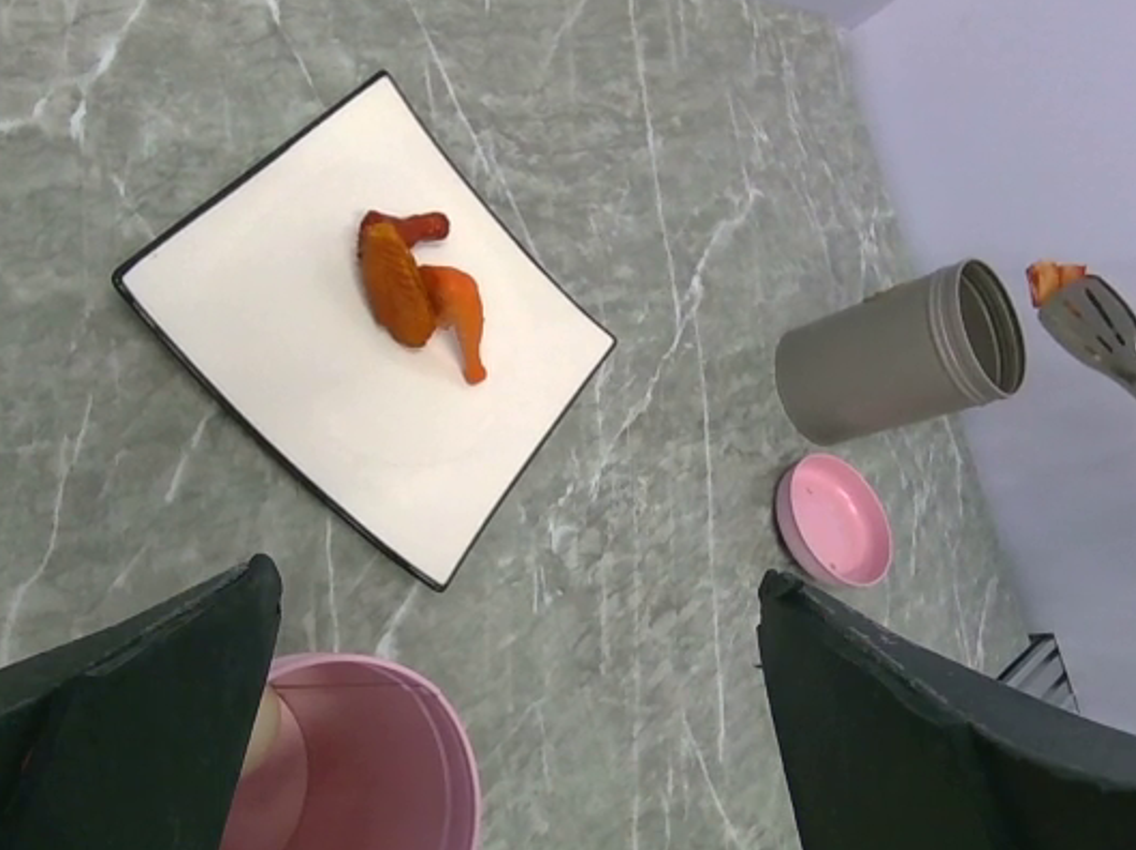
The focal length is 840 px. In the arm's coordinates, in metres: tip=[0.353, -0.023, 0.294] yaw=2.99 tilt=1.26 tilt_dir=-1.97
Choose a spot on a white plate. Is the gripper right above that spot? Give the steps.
White plate: pixel (248, 286)
Where the gripper would land: (151, 674)
Error right in the image ≈ 0.014 m
Error up in the image ≈ 0.188 m
Image right, in the arm's axes = (cos(yaw), sin(yaw)) = (cos(2.99), sin(2.99)) = (-0.989, 0.151)
Image up, in the arm's axes = (-sin(yaw), cos(yaw)) = (-0.151, -0.989)
Move = error right × image right + error up × image up = 0.014 × (-0.989, 0.151) + 0.188 × (-0.151, -0.989) = (-0.042, -0.184) m
New position = tip + move = (0.353, -0.023) + (-0.042, -0.184) = (0.311, -0.207) m
Length of the move = √((-0.042)² + (-0.184)²) = 0.189 m
Lined up (within 0.02 m)? 0.189 ≥ 0.02, so no
